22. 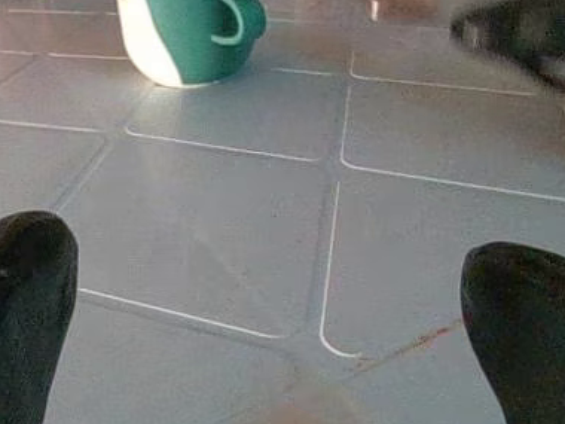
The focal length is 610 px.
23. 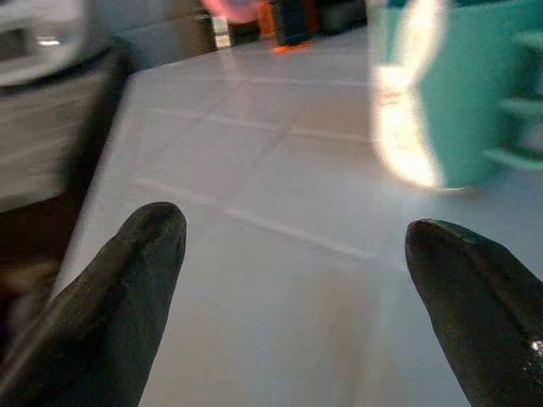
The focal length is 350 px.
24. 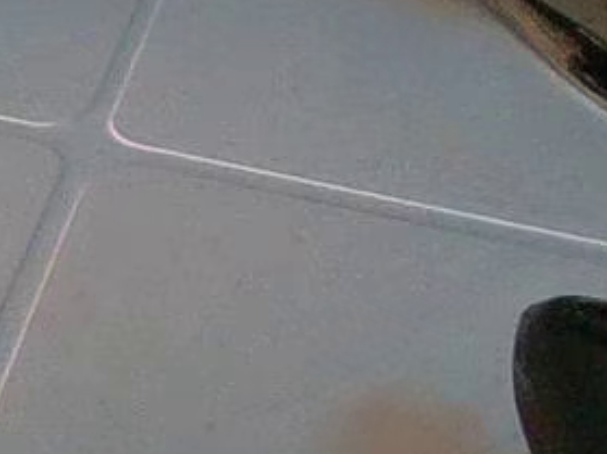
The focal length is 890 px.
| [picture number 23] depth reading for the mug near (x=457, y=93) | 5.6 inches |
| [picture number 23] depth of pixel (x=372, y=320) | 5.3 inches |
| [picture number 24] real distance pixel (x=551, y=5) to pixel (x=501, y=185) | 2.7 inches |
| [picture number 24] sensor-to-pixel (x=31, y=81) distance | 7.2 inches |
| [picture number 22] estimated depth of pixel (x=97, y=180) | 9.8 inches |
